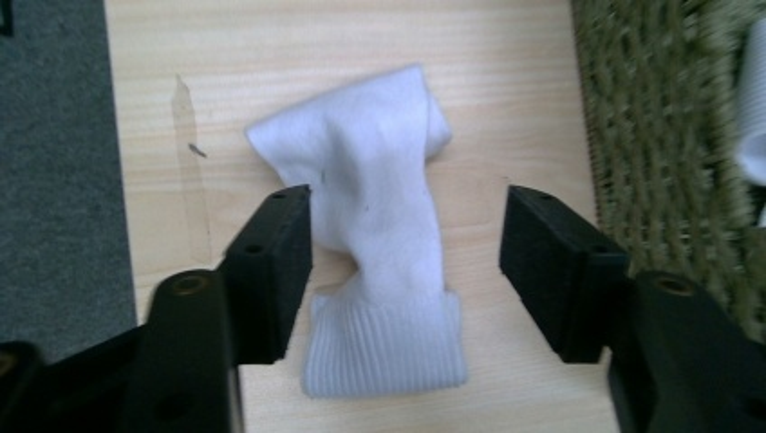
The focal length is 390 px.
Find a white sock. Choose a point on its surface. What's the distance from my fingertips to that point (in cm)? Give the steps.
Where the fingertips would meet: pixel (418, 223), depth ≈ 11.2 cm
White sock: pixel (349, 143), depth ≈ 16.4 cm
Ahead = object depth - fingertip depth = 16.4 - 11.2 = 5.2 cm
Right of the fingertips ≈ -2.4 cm
Down from the fingertips ≈ -3.3 cm
Straight-line distance = √(ahead² + right² + down²) = √(5.2² + (-2.4)² + (-3.3)²) = 6.6 cm
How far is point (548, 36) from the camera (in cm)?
20.9
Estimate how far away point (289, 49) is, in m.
0.196
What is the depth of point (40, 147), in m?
0.778
